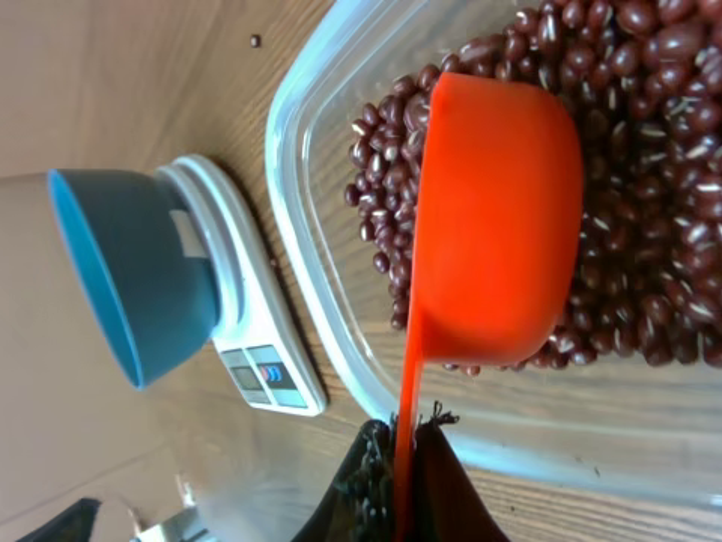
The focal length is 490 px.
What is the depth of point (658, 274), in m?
0.114
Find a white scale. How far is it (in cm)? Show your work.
Position in the image: (256, 337)
Edges: (182, 156), (287, 413)
Size in pixels = √((287 - 182)² + (413 - 156)²) = 278 px
True size ≈ 21.5 cm
Depth = focal length · true size / size in pixels = 490 · 21.5 / 278 = 37.9 cm
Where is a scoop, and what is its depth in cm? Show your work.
Position in the image: (500, 193)
Edges: (411, 305), (555, 320)
Size in pixels = √((555 - 411)² + (320 - 305)²) = 145 px
True size ≈ 2.8 cm
Depth = focal length · true size / size in pixels = 490 · 2.8 / 145 = 9.5 cm
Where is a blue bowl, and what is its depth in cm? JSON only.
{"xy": [142, 264], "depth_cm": 29.9}
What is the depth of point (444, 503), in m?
0.063
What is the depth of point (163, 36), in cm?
39.1
